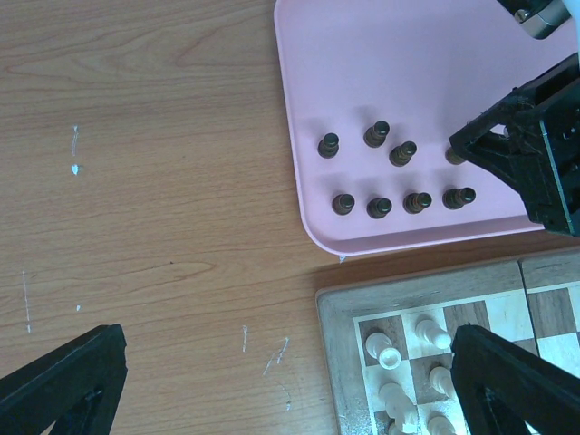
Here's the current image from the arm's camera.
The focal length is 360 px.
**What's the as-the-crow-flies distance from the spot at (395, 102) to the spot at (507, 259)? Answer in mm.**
around 142 millimetres

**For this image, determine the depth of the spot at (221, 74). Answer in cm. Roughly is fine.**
around 28 centimetres

